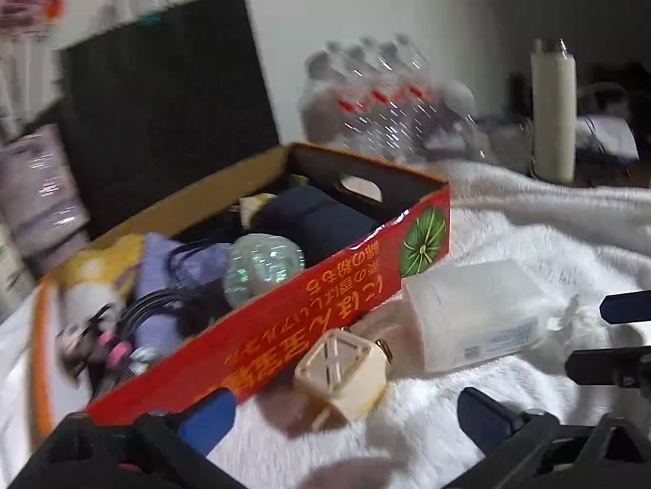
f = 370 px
Q1. How far is the translucent plastic case at x=470, y=315 from the cream lattice cube at x=341, y=385? Reply in plain English.
A1. The actual distance between the translucent plastic case and the cream lattice cube is close to 8.2 cm.

Q2. How wide does the cream lattice cube measure? Reply in plain English.
A2. The estimated width of the cream lattice cube is 5.0 cm.

Q3. Compute the depth of the translucent plastic case in camera coordinates. Reply in plain English.
A3. The translucent plastic case sits 20.2 cm from the camera.

Q4. How much distance separates the camera from the red cardboard box? Reply in plain English.
A4. The distance from the camera to the red cardboard box comes out to 21.7 cm.

